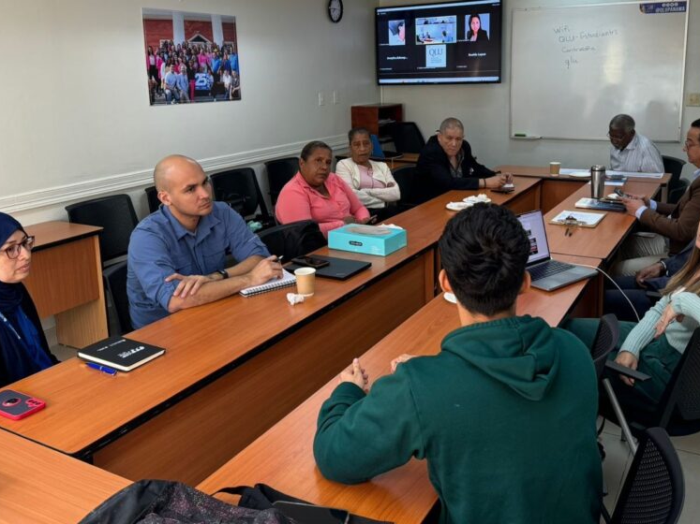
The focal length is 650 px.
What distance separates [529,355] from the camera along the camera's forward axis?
4.12 ft

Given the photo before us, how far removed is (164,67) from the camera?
5128 millimetres

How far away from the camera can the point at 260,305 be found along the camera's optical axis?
2662mm

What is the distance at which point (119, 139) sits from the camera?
15.9 ft

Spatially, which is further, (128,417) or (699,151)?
(699,151)

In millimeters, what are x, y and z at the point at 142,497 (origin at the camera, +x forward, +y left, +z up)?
(1205, 383, -436)

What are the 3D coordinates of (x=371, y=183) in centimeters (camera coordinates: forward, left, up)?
(519, -17, 63)

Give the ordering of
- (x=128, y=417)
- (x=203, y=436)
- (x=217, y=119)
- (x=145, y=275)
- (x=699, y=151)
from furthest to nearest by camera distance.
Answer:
(x=217, y=119)
(x=699, y=151)
(x=145, y=275)
(x=203, y=436)
(x=128, y=417)

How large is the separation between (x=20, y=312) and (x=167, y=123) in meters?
3.17

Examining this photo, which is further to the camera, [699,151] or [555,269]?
[699,151]

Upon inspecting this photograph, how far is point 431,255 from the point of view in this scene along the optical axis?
3603 millimetres

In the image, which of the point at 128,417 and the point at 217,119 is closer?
the point at 128,417

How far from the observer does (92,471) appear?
1561 millimetres

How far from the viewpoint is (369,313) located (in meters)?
3.07

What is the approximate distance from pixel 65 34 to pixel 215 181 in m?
1.59

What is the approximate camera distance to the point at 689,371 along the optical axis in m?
2.10

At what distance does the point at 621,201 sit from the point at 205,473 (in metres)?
3.31

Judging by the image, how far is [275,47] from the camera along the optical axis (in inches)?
243

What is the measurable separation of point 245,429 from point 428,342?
74 cm

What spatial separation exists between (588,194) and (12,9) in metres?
4.13

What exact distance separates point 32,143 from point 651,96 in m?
5.64

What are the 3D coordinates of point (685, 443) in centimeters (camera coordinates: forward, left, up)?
(294, -153, -83)

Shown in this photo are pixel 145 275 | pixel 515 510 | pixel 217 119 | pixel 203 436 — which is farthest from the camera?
pixel 217 119
